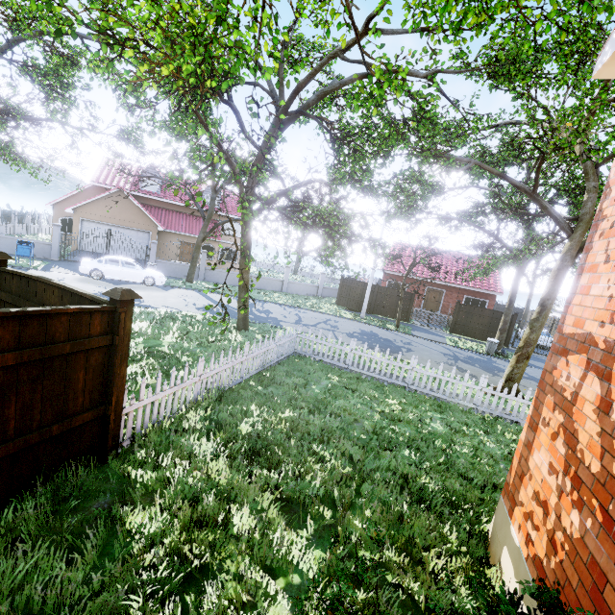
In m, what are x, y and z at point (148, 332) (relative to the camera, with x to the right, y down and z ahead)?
(-5.39, 0.86, 10.41)

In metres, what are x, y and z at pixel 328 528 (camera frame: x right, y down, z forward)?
(0.28, 2.96, 4.11)

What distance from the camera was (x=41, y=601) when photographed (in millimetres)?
2770

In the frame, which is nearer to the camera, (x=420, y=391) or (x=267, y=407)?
(x=267, y=407)

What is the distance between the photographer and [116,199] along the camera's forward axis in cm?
2533

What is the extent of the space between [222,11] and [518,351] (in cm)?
1284

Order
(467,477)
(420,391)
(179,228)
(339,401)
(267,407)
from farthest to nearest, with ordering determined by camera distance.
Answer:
(179,228) → (420,391) → (339,401) → (267,407) → (467,477)

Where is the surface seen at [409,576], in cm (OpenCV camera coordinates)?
(123, 322, 369)

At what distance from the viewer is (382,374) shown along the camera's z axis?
33.1 feet

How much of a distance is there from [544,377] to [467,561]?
2.55m

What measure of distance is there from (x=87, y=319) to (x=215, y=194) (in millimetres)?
20572

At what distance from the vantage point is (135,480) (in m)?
4.26

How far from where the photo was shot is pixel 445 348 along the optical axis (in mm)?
18484

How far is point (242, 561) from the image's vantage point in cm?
342

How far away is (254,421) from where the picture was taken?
6031 millimetres

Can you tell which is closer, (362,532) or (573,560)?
(573,560)

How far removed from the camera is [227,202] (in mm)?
36094

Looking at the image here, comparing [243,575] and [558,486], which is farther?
[243,575]

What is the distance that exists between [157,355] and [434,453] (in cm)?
727

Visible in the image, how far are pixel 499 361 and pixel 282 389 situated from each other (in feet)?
50.8

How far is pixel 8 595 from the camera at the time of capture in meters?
2.76

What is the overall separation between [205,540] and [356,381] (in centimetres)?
674

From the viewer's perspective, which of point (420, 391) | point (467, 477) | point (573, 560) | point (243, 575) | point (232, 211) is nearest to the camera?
point (573, 560)
